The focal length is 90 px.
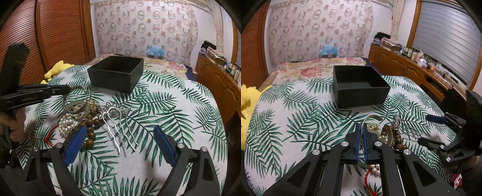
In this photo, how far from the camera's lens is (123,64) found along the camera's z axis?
0.31 meters

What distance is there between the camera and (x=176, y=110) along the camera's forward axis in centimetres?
18.1

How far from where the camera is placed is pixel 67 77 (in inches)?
13.60

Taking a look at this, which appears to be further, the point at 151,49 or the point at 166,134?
the point at 151,49

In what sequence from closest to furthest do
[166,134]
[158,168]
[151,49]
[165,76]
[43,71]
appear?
[158,168] < [166,134] < [165,76] < [43,71] < [151,49]

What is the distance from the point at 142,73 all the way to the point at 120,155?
255 mm

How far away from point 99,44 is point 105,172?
2526 millimetres

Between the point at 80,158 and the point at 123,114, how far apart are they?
119mm

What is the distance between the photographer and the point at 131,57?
0.28 meters

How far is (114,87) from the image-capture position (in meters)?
0.24

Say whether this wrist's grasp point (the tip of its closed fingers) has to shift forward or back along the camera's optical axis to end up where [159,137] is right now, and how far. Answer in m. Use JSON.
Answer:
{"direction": "back", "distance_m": 0.038}

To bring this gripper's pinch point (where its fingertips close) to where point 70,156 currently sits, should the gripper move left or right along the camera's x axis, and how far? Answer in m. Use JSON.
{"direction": "left", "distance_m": 0.045}

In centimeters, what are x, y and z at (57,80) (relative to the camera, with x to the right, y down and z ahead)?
(-29.2, -10.1, 35.2)

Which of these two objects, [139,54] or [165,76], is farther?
[139,54]

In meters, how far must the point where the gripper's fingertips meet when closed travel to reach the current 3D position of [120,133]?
0.03

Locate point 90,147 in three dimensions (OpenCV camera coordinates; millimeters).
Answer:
(-48, 76, 136)

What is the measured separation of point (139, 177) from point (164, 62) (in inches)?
54.29

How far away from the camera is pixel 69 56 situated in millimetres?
971

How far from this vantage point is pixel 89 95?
0.24 metres

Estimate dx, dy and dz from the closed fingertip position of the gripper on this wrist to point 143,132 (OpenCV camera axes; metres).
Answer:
(0.040, 0.018, 0.025)

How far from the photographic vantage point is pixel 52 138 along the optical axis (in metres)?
0.15

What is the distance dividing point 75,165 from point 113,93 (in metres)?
0.19

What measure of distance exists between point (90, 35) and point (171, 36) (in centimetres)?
183.5

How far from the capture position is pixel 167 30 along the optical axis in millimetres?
1279

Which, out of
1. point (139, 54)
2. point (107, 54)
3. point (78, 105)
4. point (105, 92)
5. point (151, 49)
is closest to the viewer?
point (78, 105)

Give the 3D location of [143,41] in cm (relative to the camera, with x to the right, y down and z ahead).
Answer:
(50.0, -130.3, 166.1)

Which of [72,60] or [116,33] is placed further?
[116,33]
